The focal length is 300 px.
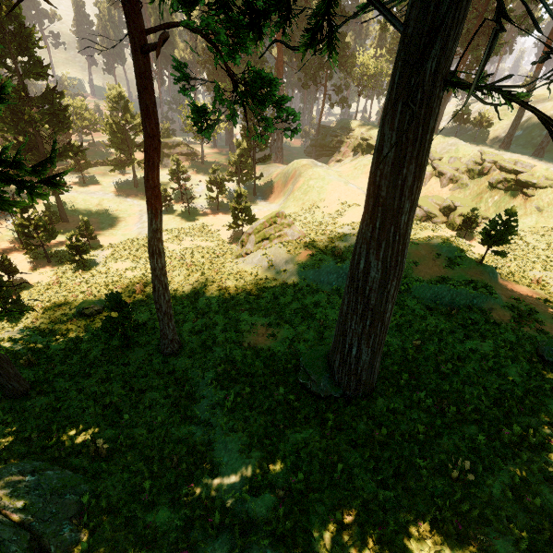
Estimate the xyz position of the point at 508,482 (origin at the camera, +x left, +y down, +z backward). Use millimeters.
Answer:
(-6247, 5541, -7794)

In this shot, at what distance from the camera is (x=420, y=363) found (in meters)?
12.7

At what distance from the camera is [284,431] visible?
10.00 meters

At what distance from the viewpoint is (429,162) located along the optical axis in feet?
130

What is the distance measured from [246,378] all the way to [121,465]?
16.7 ft

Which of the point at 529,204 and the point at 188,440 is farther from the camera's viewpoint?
the point at 529,204

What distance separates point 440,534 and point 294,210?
3551 centimetres

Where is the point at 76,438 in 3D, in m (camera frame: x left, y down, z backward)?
(7.21, 5.83, -10.79)

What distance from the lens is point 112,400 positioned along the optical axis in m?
12.6

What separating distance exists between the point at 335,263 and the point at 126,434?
14860 millimetres

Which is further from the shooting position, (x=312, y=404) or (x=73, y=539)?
(x=312, y=404)

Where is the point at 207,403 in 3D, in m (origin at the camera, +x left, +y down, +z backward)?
(2.75, 5.09, -11.85)

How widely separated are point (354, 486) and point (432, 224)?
33460mm

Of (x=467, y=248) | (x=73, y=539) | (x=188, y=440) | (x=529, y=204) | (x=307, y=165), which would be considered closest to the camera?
(x=73, y=539)

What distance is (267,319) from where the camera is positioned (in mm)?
16754

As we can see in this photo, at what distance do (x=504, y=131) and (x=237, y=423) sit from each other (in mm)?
61863

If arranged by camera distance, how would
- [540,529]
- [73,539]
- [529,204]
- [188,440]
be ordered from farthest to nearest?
[529,204], [188,440], [73,539], [540,529]

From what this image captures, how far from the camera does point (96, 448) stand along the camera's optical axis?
10.1 m

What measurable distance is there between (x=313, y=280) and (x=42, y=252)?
1147 inches

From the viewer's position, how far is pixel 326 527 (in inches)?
281

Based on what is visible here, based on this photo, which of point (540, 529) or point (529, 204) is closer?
point (540, 529)

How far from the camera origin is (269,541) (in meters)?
7.03

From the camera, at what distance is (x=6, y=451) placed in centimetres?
993
